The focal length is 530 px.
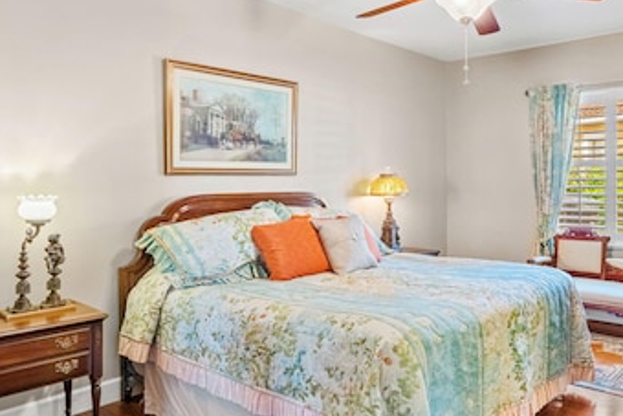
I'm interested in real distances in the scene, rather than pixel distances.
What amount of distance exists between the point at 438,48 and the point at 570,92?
141 cm

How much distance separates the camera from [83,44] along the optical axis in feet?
10.8

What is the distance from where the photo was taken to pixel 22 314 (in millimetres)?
2842

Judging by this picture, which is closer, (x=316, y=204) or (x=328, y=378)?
(x=328, y=378)

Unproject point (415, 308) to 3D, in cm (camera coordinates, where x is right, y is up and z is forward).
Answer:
(47, -44, 232)

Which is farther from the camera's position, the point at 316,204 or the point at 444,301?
the point at 316,204

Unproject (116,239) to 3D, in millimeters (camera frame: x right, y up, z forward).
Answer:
(-1146, -182, 3454)

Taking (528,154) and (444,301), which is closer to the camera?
(444,301)

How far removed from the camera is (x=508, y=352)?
2.47 meters

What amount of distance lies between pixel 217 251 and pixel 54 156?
1.03 meters

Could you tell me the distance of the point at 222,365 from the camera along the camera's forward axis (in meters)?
2.63

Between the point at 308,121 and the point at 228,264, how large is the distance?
1.72 meters

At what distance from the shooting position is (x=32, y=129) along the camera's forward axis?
10.3ft

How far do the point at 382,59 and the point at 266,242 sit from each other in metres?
2.65

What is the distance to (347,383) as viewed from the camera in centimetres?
205

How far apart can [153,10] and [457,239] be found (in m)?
3.92

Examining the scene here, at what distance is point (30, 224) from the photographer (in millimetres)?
3082

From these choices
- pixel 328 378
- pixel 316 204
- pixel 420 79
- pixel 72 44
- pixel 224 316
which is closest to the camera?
pixel 328 378

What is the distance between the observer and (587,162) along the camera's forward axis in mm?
4759

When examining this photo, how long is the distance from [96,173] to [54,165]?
0.74 feet

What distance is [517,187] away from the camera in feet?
17.4

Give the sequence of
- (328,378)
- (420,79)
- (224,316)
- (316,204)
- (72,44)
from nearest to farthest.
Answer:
(328,378)
(224,316)
(72,44)
(316,204)
(420,79)

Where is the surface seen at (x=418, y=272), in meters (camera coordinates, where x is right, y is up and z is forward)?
(0.69, -0.40, 3.27)
